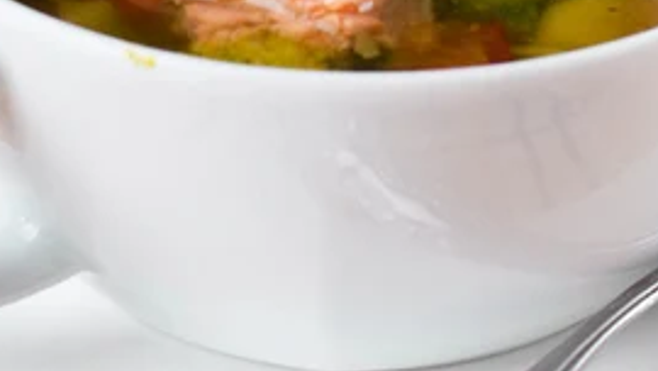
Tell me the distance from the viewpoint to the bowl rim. 31.3 cm
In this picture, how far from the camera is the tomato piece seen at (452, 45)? 34.5 cm
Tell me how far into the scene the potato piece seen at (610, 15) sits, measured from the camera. 34.7 cm
